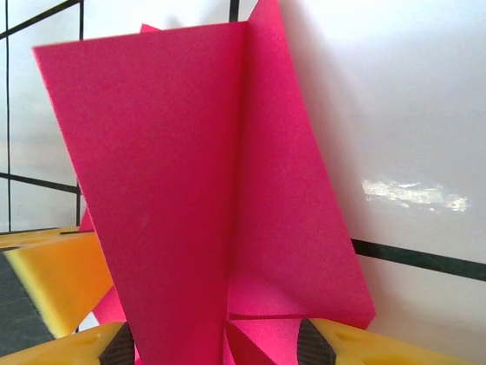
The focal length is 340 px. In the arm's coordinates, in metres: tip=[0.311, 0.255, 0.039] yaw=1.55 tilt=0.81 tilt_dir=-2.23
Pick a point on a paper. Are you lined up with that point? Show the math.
Paper: pixel (184, 121)
Going straight down, the gripper lands at: (265, 314)
Offset right in the picture ~ -0.007 m
Offset up in the picture ~ 0.059 m
Picture right, in the arm's axes = (cos(yaw), sin(yaw)) = (cos(1.55), sin(1.55)) = (0.021, 1.000)
Picture up, in the arm's axes = (-sin(yaw), cos(yaw)) = (-1.000, 0.021)
Move = offset right * picture right + offset up * picture up = -0.007 * (0.021, 1.000) + 0.059 * (-1.000, 0.021) = (-0.059, -0.006) m
Goal = tip + move = (0.311, 0.255) + (-0.059, -0.006) = (0.252, 0.249) m
Distance to move = sqrt((-0.059)**2 + (-0.006)**2) = 0.059 m
Lined up (within 0.02 m)? 0.059 >= 0.02, so no
